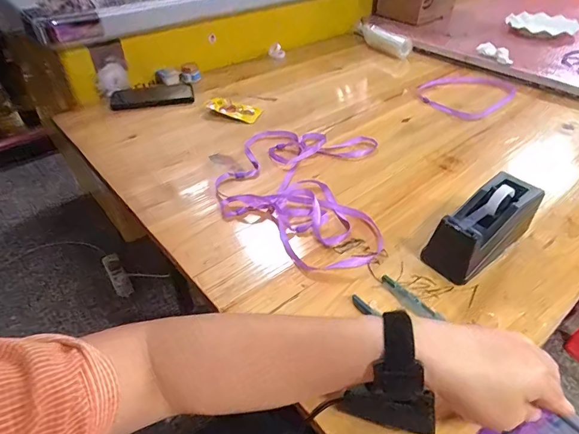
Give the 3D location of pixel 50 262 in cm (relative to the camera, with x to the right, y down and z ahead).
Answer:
(-96.2, 18.4, 158.4)

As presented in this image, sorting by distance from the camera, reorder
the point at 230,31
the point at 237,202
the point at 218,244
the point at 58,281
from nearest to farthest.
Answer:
the point at 218,244 < the point at 237,202 < the point at 230,31 < the point at 58,281

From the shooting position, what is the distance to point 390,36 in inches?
40.94

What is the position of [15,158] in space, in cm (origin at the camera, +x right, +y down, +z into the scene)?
(-152.7, -32.5, 219.2)

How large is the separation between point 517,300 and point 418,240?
0.126 metres

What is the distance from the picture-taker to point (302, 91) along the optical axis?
2.781ft

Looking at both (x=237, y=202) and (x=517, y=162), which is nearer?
(x=237, y=202)

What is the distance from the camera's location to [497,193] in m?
0.452

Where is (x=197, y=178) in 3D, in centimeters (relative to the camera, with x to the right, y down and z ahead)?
(-14.3, -6.0, 61.2)

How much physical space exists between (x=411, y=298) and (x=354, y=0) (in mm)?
1022

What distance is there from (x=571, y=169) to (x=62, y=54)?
103.5 cm

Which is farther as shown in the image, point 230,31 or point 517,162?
point 230,31

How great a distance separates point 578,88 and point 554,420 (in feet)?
2.315

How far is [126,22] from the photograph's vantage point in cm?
84.1

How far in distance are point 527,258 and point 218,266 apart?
375mm

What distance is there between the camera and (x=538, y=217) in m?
0.533

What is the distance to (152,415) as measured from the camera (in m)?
0.323

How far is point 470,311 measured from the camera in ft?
1.373

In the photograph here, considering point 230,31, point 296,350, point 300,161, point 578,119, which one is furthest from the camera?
point 230,31

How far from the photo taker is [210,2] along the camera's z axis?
902 millimetres

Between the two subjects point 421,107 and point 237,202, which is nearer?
point 237,202

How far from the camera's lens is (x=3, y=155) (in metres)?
2.202

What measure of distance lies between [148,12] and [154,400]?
77.9 cm
